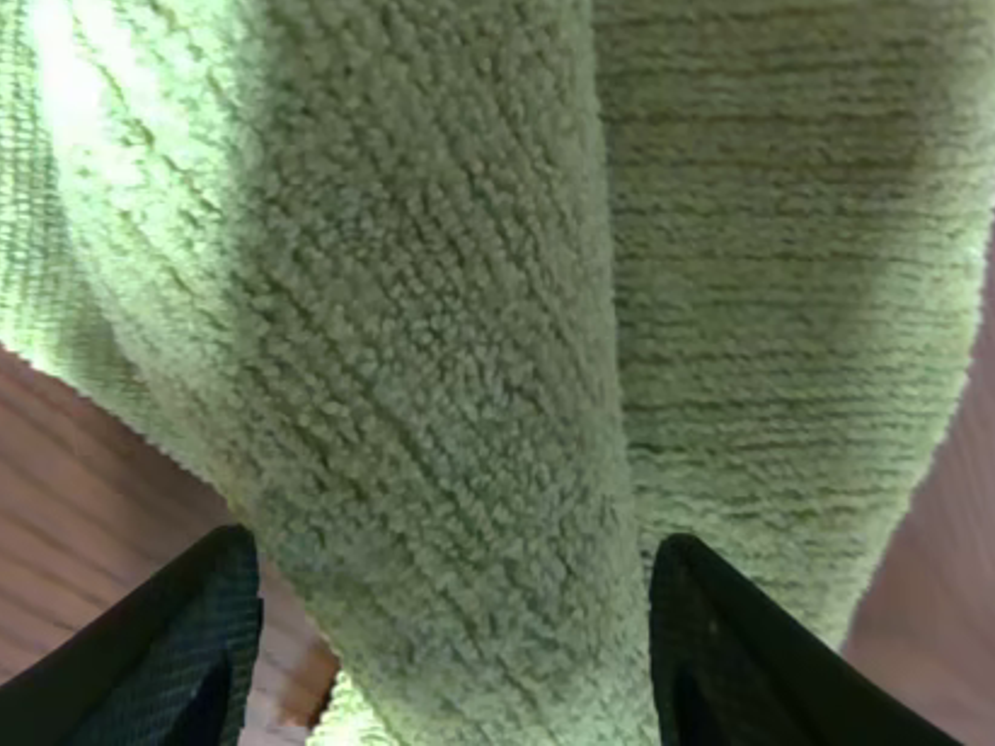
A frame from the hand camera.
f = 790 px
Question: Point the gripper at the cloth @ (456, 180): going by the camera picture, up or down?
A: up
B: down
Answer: A

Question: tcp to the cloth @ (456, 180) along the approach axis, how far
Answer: 13 millimetres.

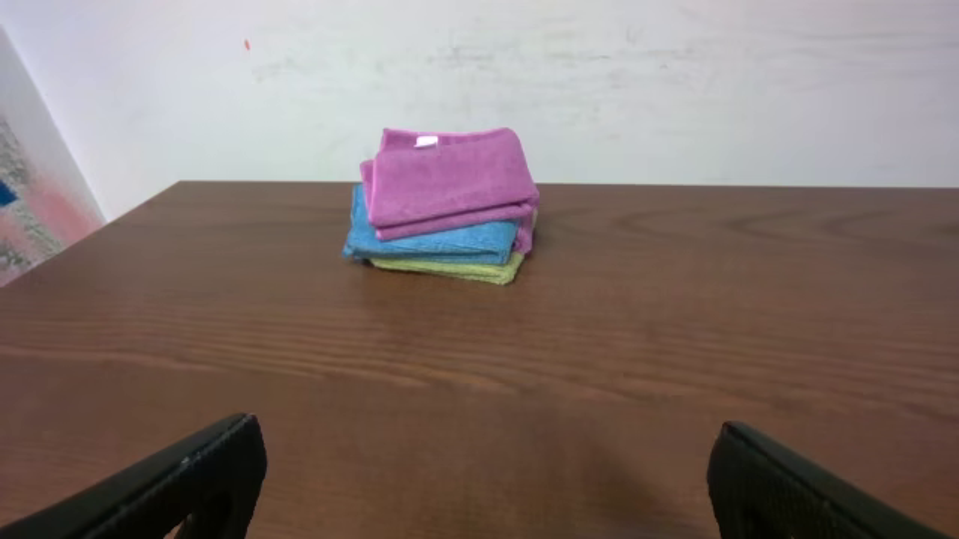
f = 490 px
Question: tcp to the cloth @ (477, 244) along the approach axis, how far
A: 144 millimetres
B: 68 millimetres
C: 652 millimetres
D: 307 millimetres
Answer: D

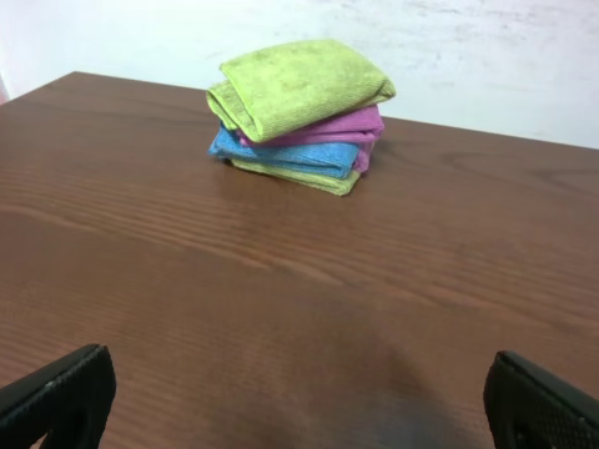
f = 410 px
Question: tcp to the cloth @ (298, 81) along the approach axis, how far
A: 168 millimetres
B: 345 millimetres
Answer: B

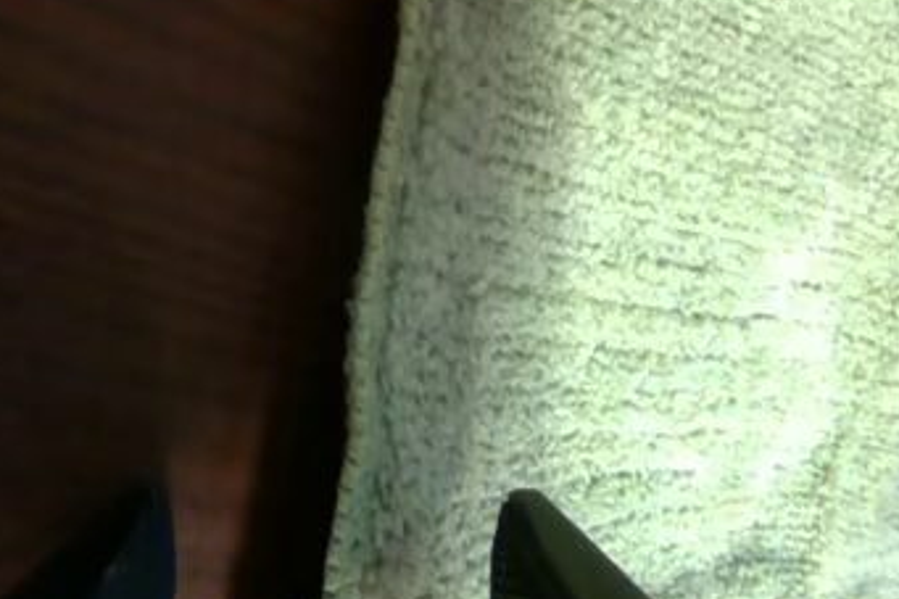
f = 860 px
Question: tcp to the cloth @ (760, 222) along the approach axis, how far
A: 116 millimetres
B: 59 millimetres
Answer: B

